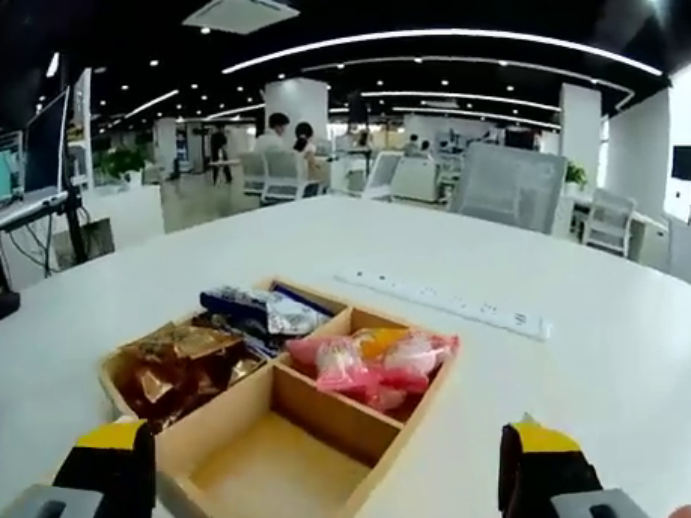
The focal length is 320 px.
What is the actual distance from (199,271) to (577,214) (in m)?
3.29

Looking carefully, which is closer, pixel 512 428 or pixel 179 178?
pixel 512 428

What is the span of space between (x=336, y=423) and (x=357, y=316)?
110 millimetres

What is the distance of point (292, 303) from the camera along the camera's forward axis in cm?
28.2

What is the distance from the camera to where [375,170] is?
2313mm

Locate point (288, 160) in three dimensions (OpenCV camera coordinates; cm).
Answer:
(-56.7, -100.5, 307.0)

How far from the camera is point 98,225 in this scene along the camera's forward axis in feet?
4.86

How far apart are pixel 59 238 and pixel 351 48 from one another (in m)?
4.83

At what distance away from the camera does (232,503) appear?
130mm

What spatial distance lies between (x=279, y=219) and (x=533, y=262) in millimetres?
590

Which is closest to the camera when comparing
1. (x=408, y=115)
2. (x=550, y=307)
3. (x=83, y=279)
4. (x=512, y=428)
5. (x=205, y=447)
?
(x=512, y=428)

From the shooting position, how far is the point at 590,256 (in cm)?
62.8

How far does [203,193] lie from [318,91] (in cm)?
282.6

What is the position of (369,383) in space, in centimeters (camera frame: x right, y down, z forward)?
(1.5, 7.6, 18.4)

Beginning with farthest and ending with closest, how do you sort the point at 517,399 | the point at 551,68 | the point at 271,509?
the point at 551,68, the point at 517,399, the point at 271,509

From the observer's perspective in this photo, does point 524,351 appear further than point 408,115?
No

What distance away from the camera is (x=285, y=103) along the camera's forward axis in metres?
5.30

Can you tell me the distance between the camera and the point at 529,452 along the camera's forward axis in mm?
71

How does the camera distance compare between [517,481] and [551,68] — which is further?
[551,68]

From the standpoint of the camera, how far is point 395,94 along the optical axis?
5276 millimetres

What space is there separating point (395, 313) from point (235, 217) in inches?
22.78

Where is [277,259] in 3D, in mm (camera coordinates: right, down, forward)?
(-110, 1, 508)

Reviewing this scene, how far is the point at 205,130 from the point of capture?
5.06 m
